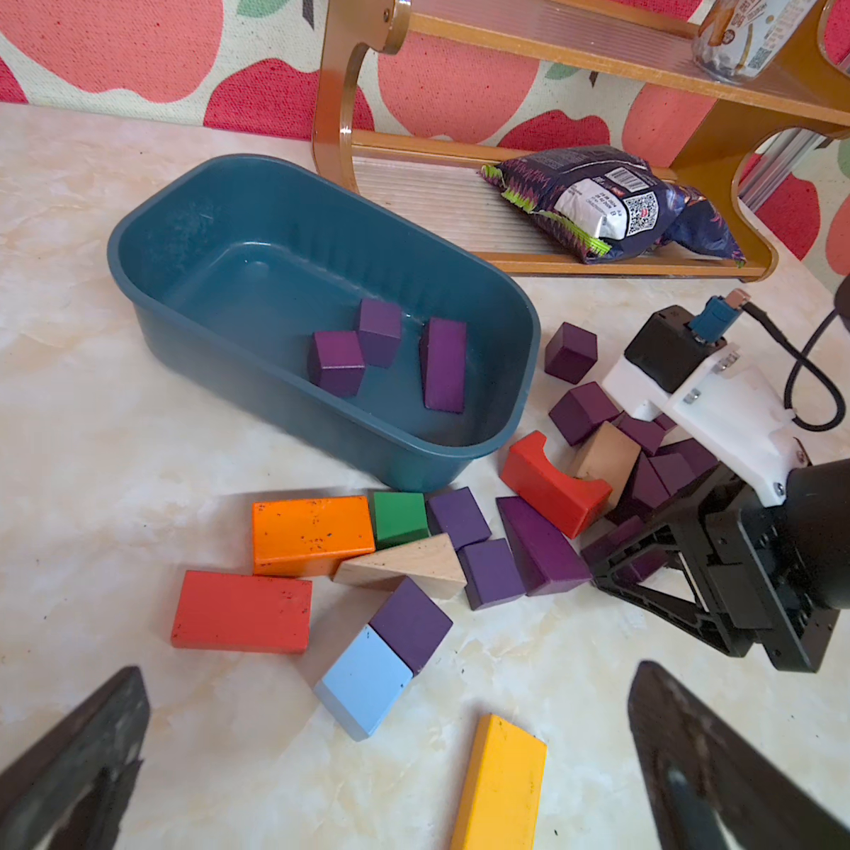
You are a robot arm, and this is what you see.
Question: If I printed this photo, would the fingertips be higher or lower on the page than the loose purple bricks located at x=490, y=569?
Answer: lower

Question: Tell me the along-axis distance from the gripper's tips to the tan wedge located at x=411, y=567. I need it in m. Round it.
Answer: roughly 0.12 meters

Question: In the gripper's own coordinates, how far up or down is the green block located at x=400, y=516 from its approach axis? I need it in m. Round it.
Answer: down 0.08 meters

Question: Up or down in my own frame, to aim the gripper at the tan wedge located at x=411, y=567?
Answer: down

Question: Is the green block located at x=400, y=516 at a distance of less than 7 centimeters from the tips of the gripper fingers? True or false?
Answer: false

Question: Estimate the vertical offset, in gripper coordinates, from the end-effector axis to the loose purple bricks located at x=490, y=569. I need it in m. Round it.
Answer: down 0.10 meters

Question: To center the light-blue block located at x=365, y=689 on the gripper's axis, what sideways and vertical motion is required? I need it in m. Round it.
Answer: left 0.01 meters, then down 0.10 meters

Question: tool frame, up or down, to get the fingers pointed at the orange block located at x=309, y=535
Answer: down

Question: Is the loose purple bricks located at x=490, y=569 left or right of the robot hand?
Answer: right

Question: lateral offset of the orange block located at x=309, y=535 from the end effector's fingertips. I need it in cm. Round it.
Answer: left 4 centimeters

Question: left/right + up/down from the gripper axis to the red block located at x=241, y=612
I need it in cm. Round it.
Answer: left 6 centimeters, then down 9 centimeters

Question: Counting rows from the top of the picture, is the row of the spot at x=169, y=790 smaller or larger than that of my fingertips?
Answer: larger

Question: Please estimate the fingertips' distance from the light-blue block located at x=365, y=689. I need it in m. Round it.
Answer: roughly 0.12 meters

